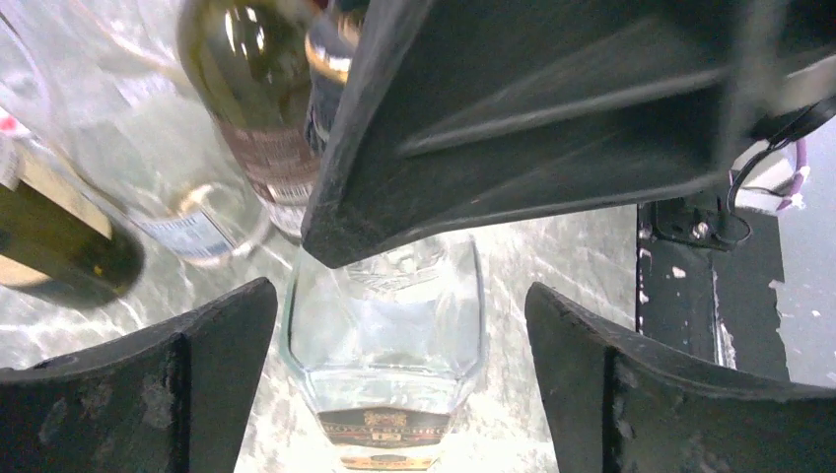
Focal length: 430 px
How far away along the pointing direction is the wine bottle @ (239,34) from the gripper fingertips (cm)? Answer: Approximately 9.7 cm.
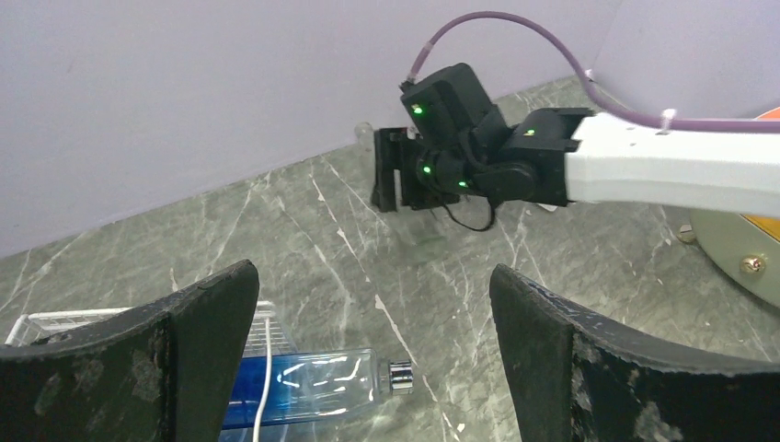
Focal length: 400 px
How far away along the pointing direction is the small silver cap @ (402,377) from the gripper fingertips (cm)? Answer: Approximately 4.4 cm.
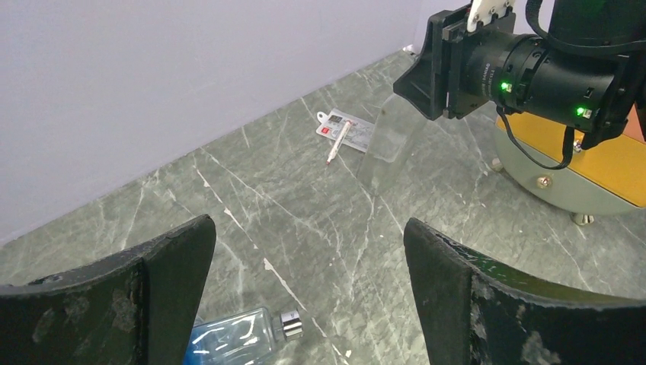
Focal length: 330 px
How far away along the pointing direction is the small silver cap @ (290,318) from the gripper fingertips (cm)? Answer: Approximately 3.8 cm.
